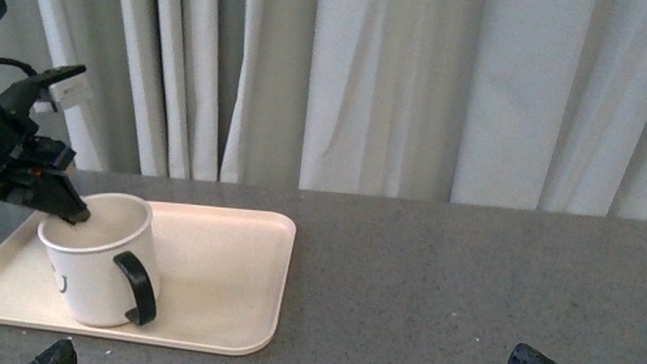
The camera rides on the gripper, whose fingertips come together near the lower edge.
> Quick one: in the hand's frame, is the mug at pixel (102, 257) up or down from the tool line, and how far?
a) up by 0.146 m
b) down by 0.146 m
b
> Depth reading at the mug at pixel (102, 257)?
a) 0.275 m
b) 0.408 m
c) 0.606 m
b
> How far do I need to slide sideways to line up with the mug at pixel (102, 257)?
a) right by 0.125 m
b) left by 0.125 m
b
